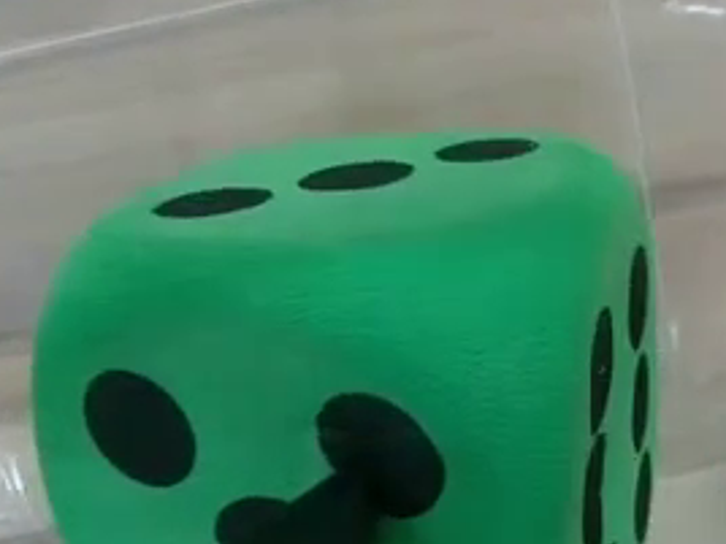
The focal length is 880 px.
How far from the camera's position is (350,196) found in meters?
0.132

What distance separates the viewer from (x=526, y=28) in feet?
0.605

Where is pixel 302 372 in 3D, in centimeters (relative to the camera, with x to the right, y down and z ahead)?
(-0.7, 1.2, 10.6)

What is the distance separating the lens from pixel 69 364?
12.1 cm

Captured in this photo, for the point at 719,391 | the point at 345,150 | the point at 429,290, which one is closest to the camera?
the point at 429,290

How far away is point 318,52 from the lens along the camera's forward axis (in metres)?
0.187

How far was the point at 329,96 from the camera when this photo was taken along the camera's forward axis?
0.189 m

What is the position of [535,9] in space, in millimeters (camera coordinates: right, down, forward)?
(36, -54, 184)

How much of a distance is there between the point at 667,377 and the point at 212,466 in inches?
4.72

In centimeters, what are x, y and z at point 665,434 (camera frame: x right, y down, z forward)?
(7.1, 3.8, 19.7)

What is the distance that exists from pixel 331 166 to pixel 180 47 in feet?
0.166

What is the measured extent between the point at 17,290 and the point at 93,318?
0.090 metres

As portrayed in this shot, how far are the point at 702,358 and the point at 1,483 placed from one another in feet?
0.533

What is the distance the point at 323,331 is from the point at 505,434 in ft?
0.080

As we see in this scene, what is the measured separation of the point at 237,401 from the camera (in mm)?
112

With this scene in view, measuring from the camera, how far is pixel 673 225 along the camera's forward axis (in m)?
0.190

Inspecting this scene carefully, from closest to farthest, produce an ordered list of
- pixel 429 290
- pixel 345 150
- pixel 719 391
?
pixel 429 290, pixel 345 150, pixel 719 391

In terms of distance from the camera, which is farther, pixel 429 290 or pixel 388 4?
pixel 388 4

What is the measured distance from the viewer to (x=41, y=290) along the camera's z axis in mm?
199

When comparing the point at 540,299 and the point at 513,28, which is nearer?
the point at 540,299

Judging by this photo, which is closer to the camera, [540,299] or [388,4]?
[540,299]

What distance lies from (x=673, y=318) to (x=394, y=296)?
4.42 inches

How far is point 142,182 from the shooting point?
0.194m
